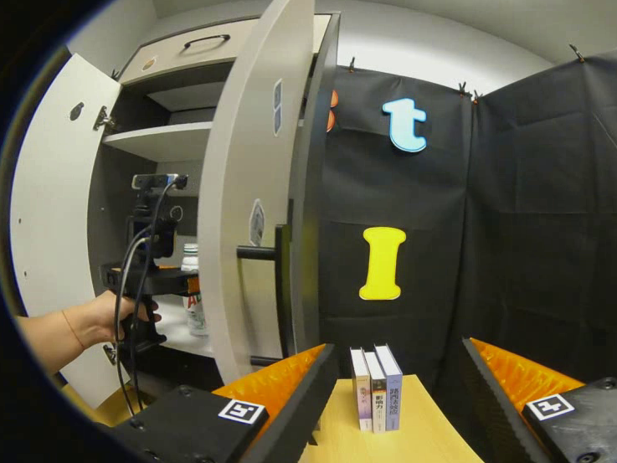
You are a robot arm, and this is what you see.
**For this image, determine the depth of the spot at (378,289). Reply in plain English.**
That's 104.5 cm.

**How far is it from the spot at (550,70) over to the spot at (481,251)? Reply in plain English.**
Close to 90.8 cm.

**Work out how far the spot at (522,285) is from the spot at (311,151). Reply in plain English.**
I'd say 83.9 cm.

